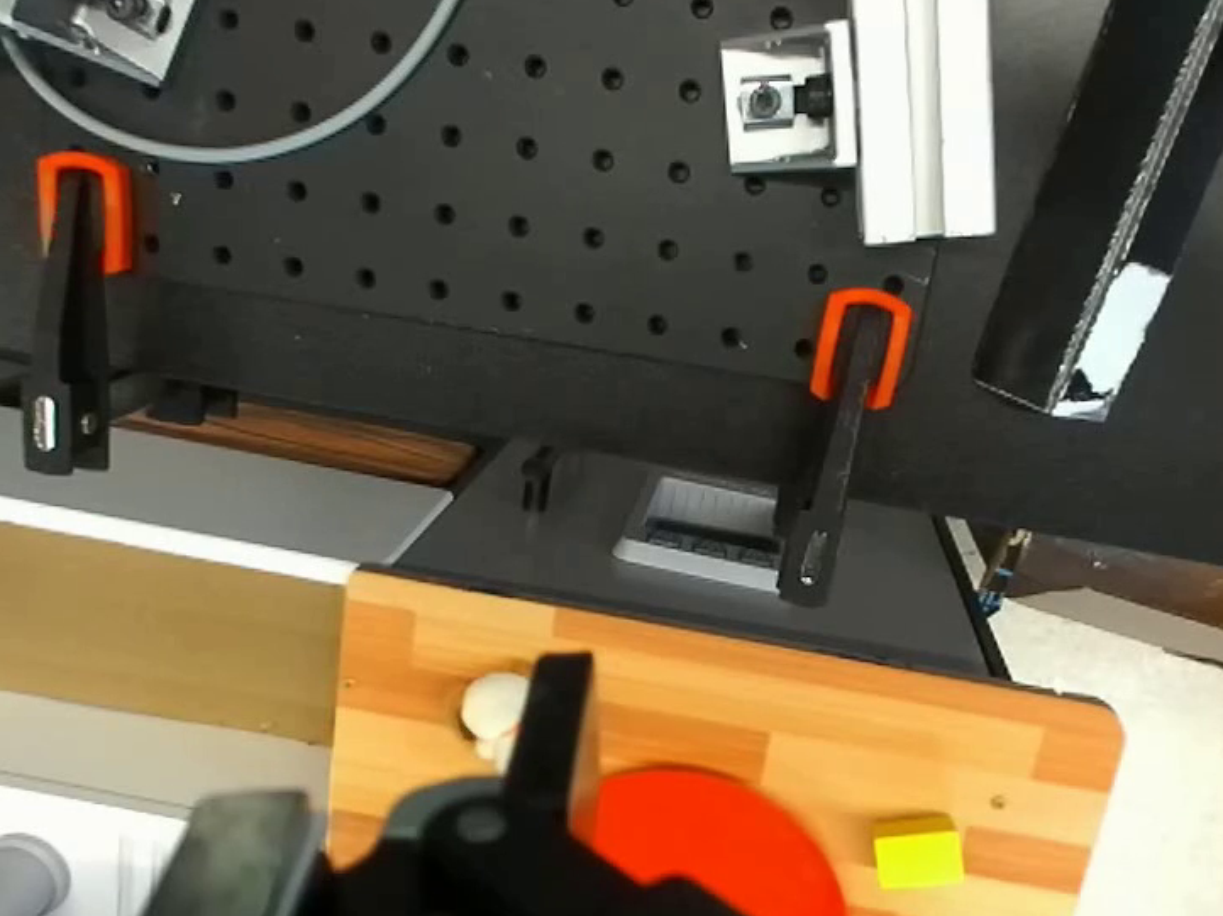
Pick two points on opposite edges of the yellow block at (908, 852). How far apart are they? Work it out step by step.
Actual span ≈ 4.4 cm
Opposite edges: (874, 856), (961, 847)
Apparent span = √((961 − 874)² + (856 − 847)²) = 87 px
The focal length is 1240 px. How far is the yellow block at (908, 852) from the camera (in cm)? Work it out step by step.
Distance from the camera = focal length × actual span / apparent span = 1240 × 4.4 / 87 = 62.7 cm
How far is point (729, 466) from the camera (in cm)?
43.8
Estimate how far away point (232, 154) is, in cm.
41.3
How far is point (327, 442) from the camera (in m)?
0.83
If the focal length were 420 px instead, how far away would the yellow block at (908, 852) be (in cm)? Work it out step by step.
Distance from the camera = focal length × actual span / apparent span = 420 × 4.4 / 87 = 21.2 cm
